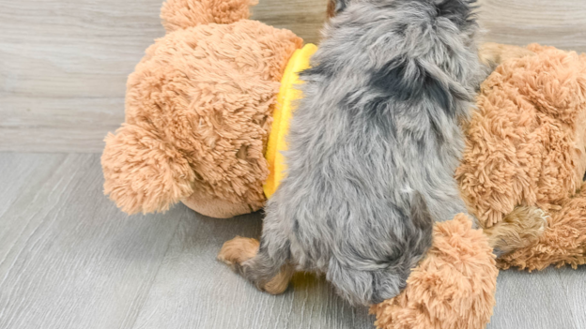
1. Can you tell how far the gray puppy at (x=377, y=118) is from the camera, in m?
around 0.548 metres
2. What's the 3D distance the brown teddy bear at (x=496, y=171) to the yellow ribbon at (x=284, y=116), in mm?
around 169 millimetres
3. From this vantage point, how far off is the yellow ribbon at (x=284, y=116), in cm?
around 60.9 centimetres
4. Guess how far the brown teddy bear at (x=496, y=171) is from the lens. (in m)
around 0.604 metres
